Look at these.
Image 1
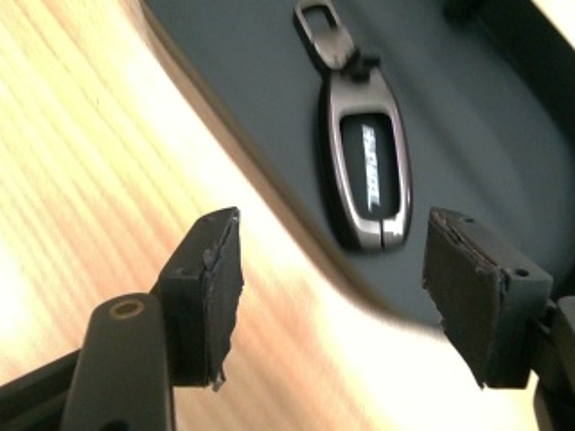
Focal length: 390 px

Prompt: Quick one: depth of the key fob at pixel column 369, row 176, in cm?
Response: 18.4

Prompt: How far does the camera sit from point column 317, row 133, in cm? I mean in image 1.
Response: 19.5

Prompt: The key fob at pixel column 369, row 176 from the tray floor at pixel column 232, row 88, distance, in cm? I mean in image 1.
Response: 8.1

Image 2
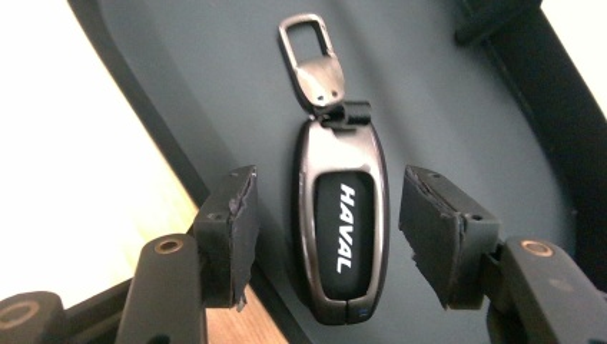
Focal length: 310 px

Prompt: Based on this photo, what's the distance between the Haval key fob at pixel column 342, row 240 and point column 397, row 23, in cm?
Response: 10.6

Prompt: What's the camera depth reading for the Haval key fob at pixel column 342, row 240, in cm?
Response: 11.7

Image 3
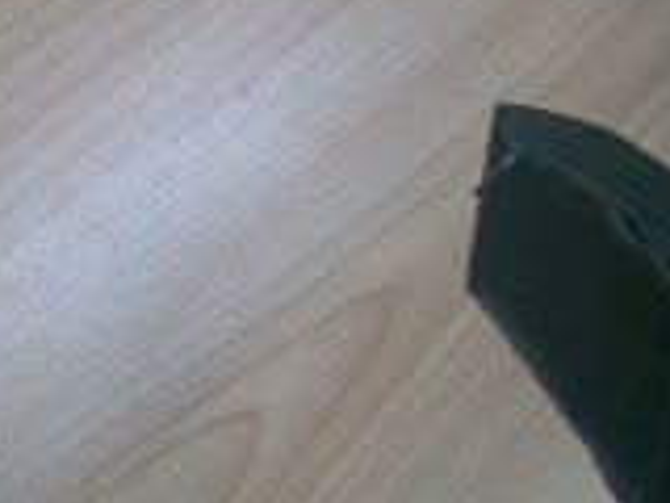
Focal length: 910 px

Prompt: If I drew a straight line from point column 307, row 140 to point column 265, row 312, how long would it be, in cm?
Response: 4.3

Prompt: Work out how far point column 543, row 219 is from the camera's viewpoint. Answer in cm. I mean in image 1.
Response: 19.5

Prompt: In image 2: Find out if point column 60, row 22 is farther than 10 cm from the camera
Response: yes

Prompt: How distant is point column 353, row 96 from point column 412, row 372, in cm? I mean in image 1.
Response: 13.5

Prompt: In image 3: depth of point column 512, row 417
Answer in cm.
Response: 19.3

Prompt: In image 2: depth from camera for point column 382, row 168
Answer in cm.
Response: 12.1

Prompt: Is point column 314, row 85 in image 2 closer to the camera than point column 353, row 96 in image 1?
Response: yes

